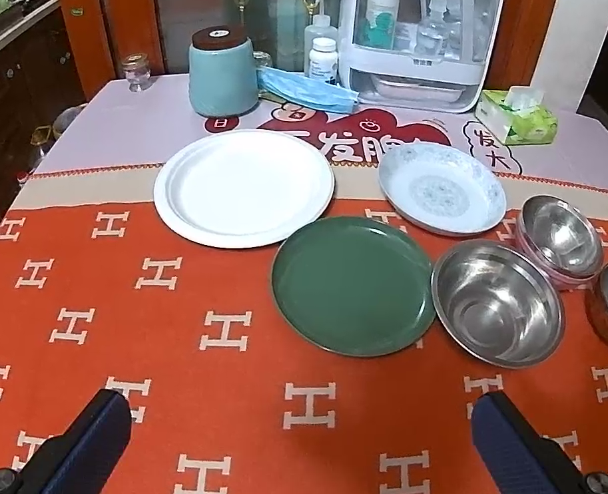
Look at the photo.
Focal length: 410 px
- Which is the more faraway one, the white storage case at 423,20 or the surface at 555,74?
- I think the surface at 555,74.
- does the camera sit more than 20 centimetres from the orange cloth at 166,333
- yes
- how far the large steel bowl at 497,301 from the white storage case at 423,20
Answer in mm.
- I'd say 484 millimetres.
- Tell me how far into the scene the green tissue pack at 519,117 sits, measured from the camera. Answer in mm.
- It's about 613 millimetres away.
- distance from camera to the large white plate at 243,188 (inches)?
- Depth: 20.8 inches.
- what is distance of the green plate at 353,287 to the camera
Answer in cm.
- 42.9 centimetres or so.
